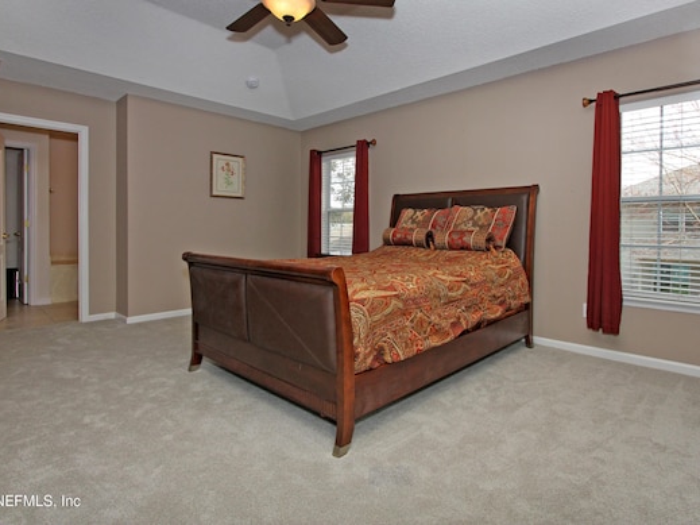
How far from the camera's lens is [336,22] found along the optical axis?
4.11 meters

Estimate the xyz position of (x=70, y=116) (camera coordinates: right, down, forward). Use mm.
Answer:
(-3004, -1576, 4799)

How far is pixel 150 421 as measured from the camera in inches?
93.7

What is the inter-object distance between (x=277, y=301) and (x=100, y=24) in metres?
3.40

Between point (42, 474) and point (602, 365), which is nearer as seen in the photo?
point (42, 474)

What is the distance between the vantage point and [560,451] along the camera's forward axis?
1.97m

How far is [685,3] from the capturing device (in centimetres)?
266

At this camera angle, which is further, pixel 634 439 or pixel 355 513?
pixel 634 439

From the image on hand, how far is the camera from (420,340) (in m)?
2.38

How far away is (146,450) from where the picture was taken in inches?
81.6

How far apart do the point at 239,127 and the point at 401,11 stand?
2.84 metres

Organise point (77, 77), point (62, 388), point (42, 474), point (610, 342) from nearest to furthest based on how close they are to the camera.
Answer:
point (42, 474)
point (62, 388)
point (610, 342)
point (77, 77)

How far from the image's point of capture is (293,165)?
6.43 metres

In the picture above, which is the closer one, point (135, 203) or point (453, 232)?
point (453, 232)

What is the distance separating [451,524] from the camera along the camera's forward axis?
1.50m

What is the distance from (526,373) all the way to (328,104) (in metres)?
3.89

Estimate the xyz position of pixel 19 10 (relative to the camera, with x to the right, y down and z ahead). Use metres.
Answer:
(-2.68, -2.06, 3.65)

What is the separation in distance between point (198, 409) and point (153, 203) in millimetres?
3279

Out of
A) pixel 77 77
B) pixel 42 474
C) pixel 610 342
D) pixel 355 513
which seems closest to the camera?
pixel 355 513

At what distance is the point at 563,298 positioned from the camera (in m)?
3.71

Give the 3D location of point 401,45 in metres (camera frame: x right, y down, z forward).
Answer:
(0.50, -2.10, 4.09)

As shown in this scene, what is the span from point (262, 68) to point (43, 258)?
162 inches

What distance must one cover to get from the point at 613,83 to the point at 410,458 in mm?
3326
